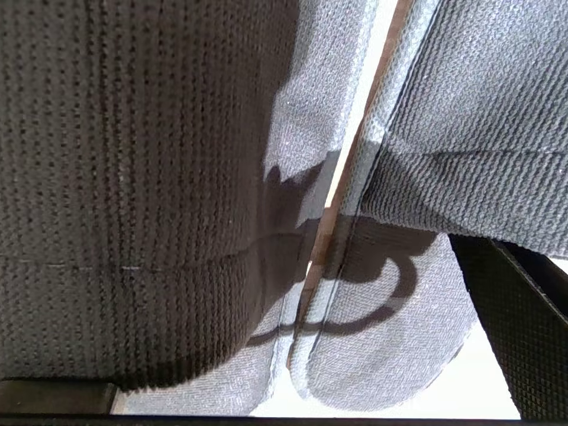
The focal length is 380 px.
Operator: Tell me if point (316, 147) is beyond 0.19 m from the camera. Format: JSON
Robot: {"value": false}
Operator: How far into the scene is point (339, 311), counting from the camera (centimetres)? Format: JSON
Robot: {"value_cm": 15.1}
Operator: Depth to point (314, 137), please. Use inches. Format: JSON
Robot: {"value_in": 4.7}
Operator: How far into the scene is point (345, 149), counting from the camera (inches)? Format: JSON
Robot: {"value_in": 4.8}
